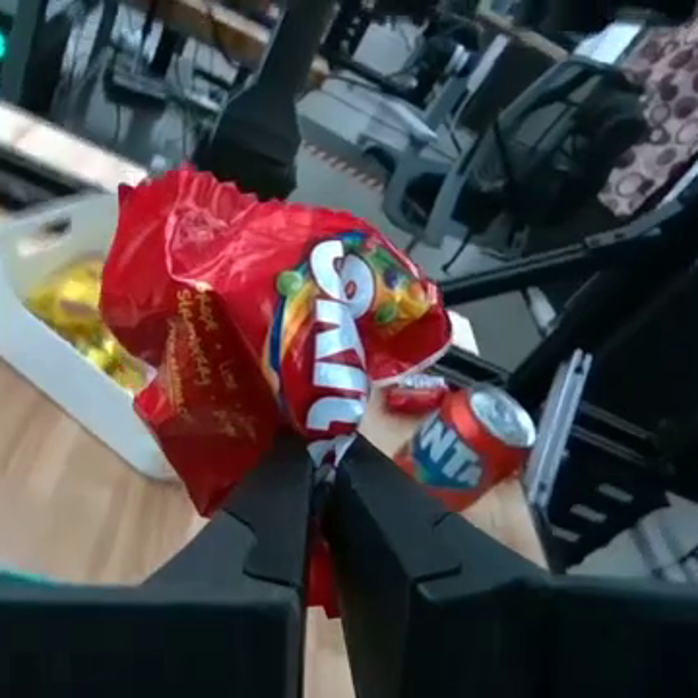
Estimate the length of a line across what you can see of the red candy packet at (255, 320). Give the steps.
Physical size ≈ 5.0 cm
Opposite edges: (145, 360), (411, 264)
Size in pixels = √((411 − 145)² + (360 − 264)²) = 283 px
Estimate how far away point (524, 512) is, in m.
0.57
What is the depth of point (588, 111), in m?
1.79
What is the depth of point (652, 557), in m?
2.24
